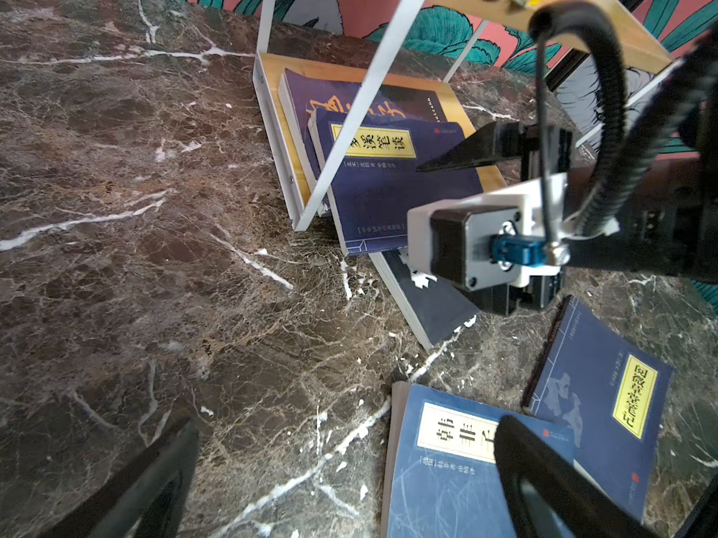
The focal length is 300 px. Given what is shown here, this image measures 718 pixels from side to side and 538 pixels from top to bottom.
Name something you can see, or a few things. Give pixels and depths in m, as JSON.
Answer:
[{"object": "navy book", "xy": [327, 93], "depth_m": 0.311}]

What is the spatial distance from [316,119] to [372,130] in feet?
0.198

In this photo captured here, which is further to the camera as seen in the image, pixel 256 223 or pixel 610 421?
pixel 610 421

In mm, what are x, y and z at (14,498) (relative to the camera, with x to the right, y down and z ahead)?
(-187, 117, 157)

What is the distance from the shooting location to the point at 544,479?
0.251 ft

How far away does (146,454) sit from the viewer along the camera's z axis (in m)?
0.074

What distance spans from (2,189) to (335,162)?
0.248 meters

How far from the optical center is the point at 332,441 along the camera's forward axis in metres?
0.234

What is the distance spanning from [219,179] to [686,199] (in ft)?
1.055

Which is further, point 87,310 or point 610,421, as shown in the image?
point 610,421

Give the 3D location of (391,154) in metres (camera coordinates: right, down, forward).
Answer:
(0.031, -0.107, 0.301)

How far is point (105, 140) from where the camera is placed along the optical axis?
25.4 cm

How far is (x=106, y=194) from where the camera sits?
237 millimetres

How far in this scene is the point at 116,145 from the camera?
0.256 metres

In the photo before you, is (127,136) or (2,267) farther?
(127,136)

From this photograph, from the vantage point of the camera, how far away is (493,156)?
19.0 cm

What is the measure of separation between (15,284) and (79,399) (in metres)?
0.087

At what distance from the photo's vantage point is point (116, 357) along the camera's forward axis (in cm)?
19.9
